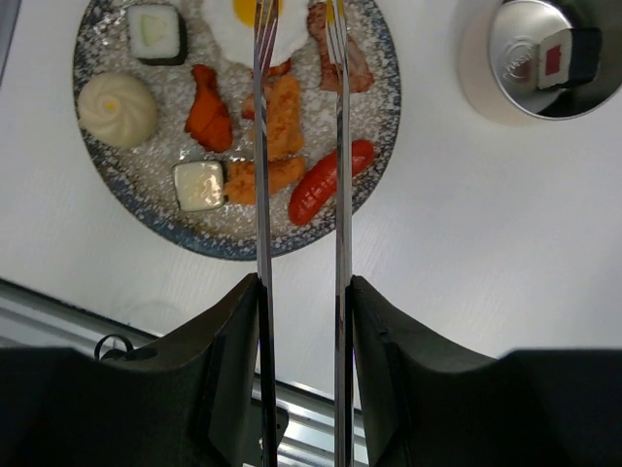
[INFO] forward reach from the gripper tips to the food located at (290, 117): 184 millimetres
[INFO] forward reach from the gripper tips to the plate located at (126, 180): 172 millimetres
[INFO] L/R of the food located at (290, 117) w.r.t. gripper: left
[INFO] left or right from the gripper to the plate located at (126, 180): left
